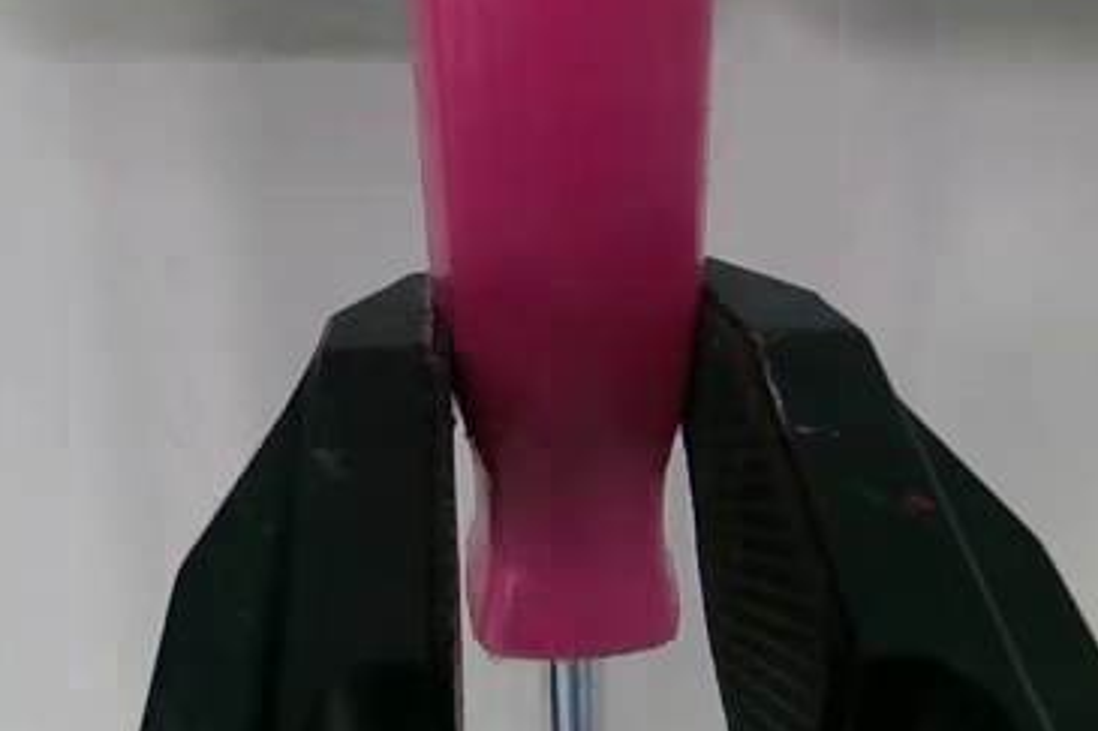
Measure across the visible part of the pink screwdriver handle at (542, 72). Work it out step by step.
True size: about 2.1 cm
Endpoints: (416, 72), (708, 72)
Size in the image = 708 - 416 = 292 px
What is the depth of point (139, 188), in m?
0.189
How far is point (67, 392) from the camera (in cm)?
19.4
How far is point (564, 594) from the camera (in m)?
0.097
